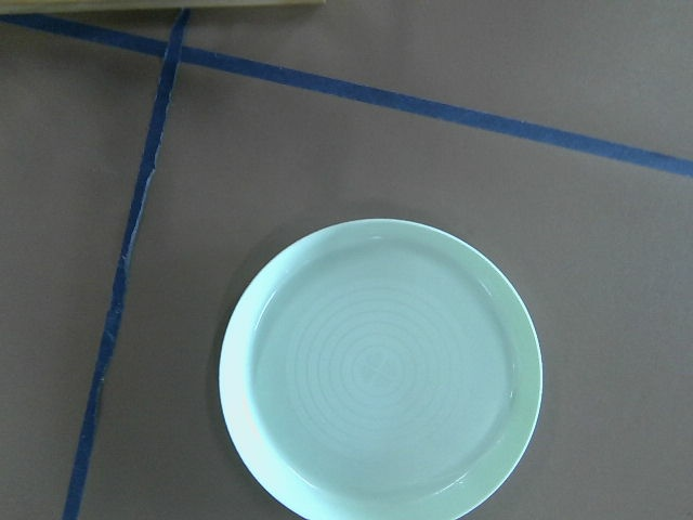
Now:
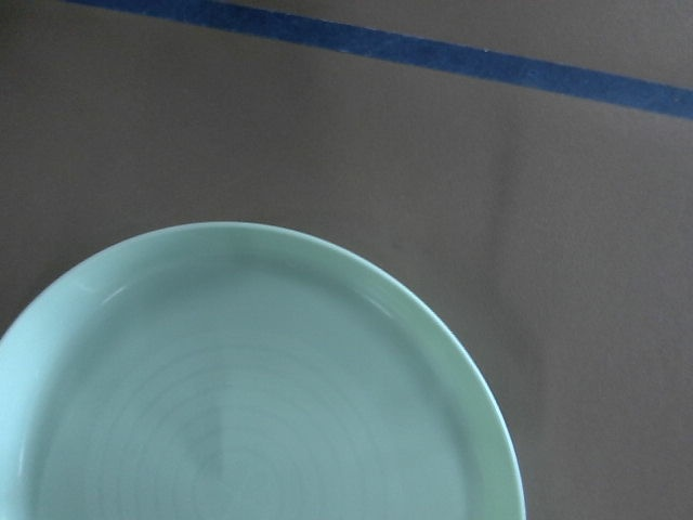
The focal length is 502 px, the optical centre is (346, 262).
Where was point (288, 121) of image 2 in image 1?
[407, 159]
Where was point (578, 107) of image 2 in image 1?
[572, 155]
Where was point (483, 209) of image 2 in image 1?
[519, 212]
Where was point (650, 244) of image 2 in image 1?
[609, 232]
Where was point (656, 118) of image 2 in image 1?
[615, 162]
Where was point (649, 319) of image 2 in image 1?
[607, 273]
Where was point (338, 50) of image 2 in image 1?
[437, 118]
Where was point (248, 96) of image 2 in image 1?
[383, 144]
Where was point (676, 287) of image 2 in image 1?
[622, 256]
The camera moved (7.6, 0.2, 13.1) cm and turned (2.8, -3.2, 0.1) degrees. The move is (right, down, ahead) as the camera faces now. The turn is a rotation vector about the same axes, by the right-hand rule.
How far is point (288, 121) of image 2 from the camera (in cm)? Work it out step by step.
Match in image 1: (407, 159)
Lens distortion: small
With the camera's turn undone = (407, 159) rotated by (-2.8, 3.2, -0.1) degrees = (435, 183)
Parallax in x = 435 - 288 = 147 px
Pixels from centre = 435 - 346 = 89 px
Depth = (focal length * move right - pixels from centre * move ahead) / parallax = (502 * 7.6 - 89 * 13.1) / 147 = (3815.2 - 1165.9) / 147 = 2649.3 / 147 = 18.0 cm
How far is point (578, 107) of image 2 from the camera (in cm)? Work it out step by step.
Match in image 1: (572, 155)
Lens distortion: small
With the camera's turn undone = (572, 155) rotated by (-2.8, 3.2, -0.1) degrees = (604, 177)
Parallax in y = 177 - 107 = 70 px
Pixels from centre = 177 - 262 = -85 px
Depth = (focal length * move down - pixels from centre * move ahead) / parallax = (502 * 0.2 - (-85) * 13.1) / 70 = (100.4 - (-1113.5)) / 70 = 1213.9 / 70 = 17.3 cm
